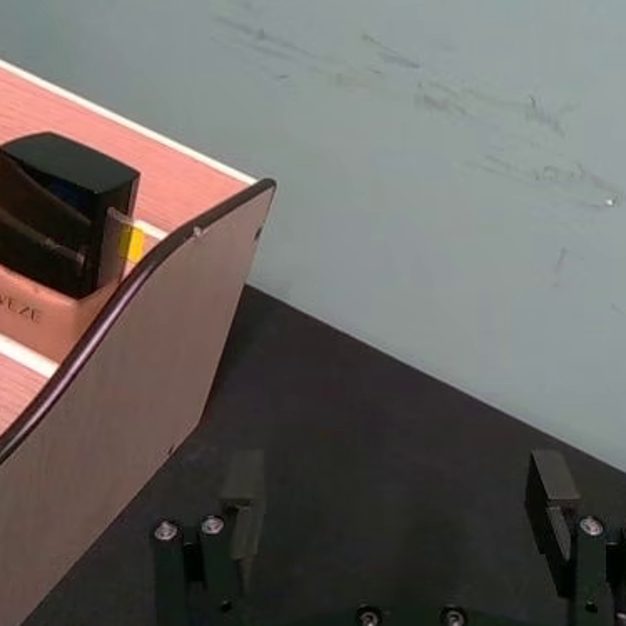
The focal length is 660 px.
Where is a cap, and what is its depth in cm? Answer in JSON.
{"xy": [60, 201], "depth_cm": 20.0}
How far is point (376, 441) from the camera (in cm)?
36.4
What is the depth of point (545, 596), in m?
0.31
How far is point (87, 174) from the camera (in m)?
0.20
